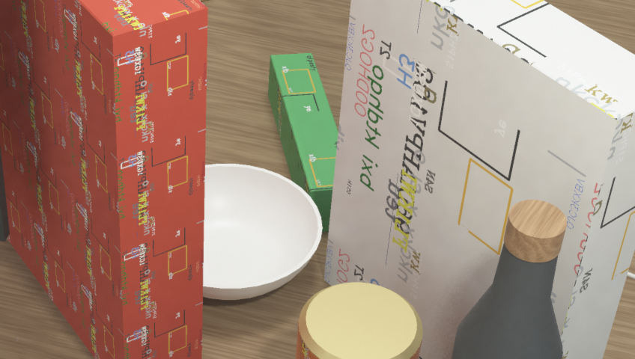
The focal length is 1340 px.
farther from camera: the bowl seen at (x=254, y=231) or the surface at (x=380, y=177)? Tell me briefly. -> The bowl seen at (x=254, y=231) is the farther one.
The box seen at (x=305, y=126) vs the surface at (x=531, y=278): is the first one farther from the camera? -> Yes
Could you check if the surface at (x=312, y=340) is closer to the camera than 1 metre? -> Yes
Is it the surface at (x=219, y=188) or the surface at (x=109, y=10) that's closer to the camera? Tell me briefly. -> The surface at (x=109, y=10) sits closer.
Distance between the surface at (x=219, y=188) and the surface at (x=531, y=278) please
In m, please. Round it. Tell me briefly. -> Somewhere around 0.37 metres.
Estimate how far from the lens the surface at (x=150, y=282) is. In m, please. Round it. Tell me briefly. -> 0.82 metres or so.
